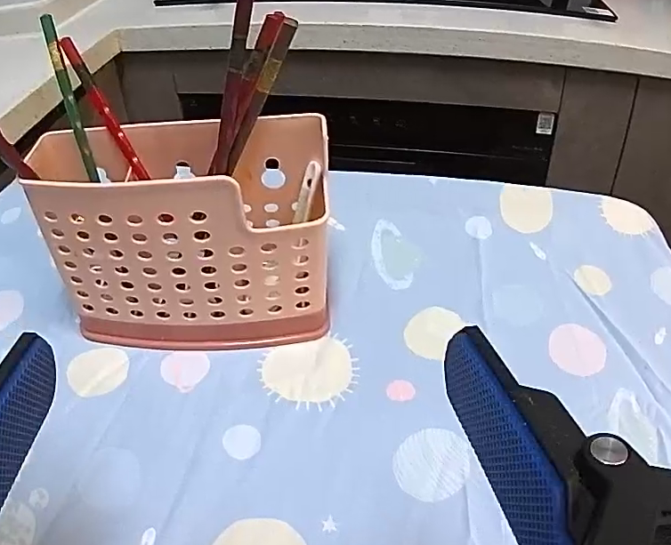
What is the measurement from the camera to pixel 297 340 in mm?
386

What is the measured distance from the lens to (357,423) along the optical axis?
34.0 cm

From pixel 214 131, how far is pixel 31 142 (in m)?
0.398

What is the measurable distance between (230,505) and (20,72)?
634 millimetres

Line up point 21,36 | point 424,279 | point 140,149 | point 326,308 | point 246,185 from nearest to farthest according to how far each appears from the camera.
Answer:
1. point 140,149
2. point 246,185
3. point 326,308
4. point 424,279
5. point 21,36

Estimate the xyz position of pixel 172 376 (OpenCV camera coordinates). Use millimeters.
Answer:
(-109, 73, 361)

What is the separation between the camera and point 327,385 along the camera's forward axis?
360 mm

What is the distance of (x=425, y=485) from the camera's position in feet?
1.007

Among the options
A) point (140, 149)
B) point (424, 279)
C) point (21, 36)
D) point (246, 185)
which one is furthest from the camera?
point (21, 36)

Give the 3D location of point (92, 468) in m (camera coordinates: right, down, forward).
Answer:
(-0.144, 0.127, 0.305)

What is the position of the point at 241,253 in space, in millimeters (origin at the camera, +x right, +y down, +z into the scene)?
(-56, -11, 325)

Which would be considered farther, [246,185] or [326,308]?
[326,308]

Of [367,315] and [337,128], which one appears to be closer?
[367,315]

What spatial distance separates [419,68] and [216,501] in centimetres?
62.9

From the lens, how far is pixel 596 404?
34.0 cm

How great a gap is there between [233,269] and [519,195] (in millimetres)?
277

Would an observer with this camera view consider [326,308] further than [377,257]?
No

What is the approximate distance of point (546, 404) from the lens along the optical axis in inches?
3.51

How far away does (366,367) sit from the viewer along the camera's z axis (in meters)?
0.370

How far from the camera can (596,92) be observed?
2.328 ft

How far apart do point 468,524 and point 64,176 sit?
33.5 cm

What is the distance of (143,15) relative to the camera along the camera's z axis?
77.1 centimetres

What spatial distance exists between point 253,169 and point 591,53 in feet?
1.838
